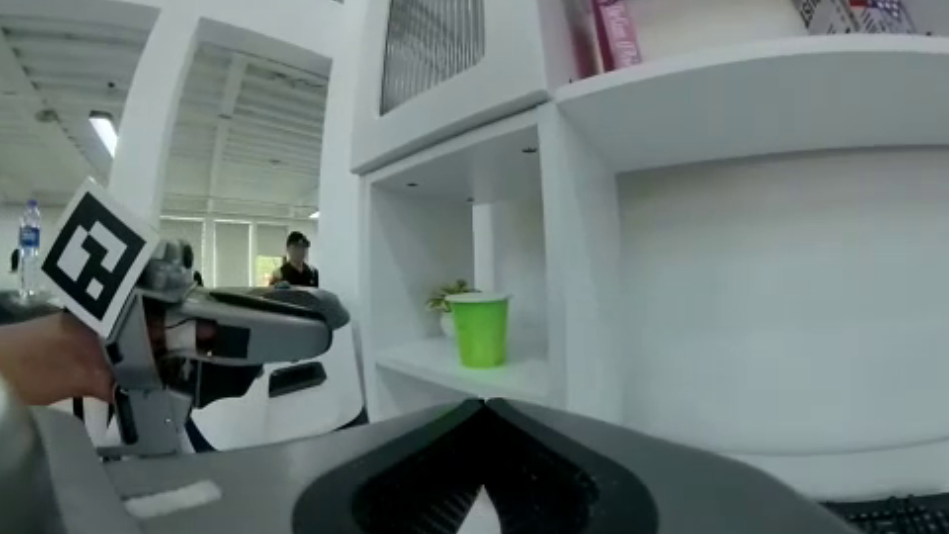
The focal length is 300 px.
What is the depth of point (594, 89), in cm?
21.1
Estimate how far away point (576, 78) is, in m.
0.282
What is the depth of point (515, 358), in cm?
32.8
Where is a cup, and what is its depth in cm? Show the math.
Location: (479, 329)
Opposite edges: (453, 330), (507, 330)
Apparent size = 507 − 453 = 54 px
Real size ≈ 5.7 cm
Depth = focal length × real size ÷ apparent size = 300 × 5.7 ÷ 54 = 31.7 cm
